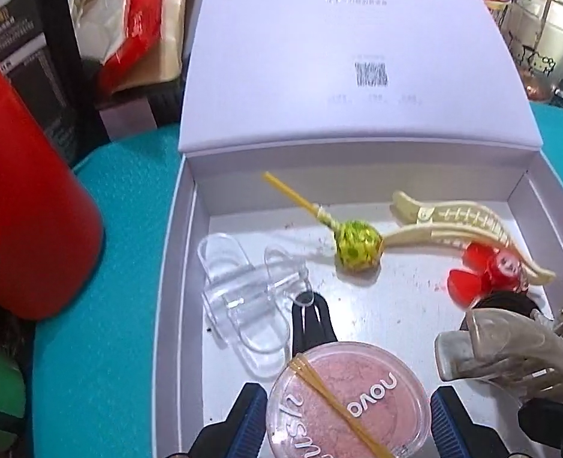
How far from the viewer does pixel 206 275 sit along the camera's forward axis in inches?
8.42

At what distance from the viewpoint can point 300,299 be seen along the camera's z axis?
196 mm

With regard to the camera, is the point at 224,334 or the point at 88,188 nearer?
the point at 224,334

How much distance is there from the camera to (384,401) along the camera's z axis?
0.345ft

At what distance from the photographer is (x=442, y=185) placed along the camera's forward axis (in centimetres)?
22.2

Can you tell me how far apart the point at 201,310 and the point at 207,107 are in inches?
4.53

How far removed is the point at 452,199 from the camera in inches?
9.18

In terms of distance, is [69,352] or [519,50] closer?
[69,352]

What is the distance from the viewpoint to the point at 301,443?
9.7 cm

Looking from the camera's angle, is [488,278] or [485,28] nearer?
[488,278]

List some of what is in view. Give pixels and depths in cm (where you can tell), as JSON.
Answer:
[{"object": "open lilac box", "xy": [179, 274], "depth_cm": 17.4}, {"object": "red bow clip", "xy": [488, 274], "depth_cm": 18.1}, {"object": "pink blush compact", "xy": [350, 424], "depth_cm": 10.1}, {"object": "green lollipop", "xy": [357, 245], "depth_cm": 19.1}, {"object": "cream hair clip", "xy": [467, 229], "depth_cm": 19.7}, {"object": "clear clip", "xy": [245, 304]}]

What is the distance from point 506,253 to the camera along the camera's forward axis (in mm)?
177

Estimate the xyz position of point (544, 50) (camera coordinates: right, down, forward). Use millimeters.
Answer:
(248, -198, 271)

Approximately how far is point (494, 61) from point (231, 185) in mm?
199

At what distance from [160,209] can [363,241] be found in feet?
0.472

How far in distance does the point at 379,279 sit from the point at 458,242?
59mm

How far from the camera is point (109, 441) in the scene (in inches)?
6.46

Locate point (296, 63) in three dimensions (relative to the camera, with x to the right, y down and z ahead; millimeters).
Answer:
(6, -102, 210)
